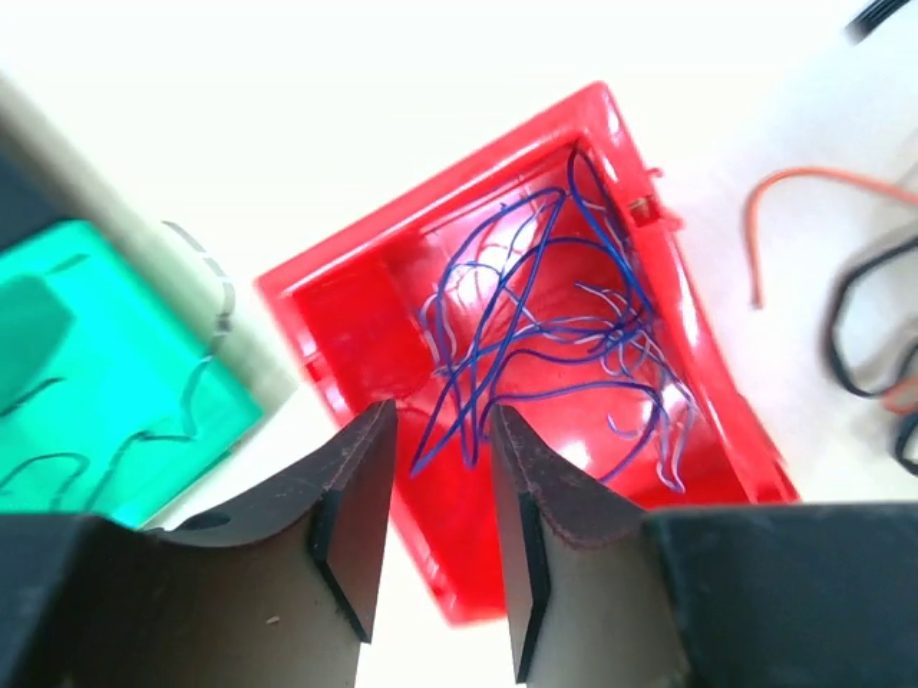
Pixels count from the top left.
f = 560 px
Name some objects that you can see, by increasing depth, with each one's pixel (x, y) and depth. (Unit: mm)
- orange wire: [884, 188], 194 mm
- red plastic bin: [347, 306], 202 mm
- black wire: [839, 369], 213 mm
- orange wire: [890, 400], 214 mm

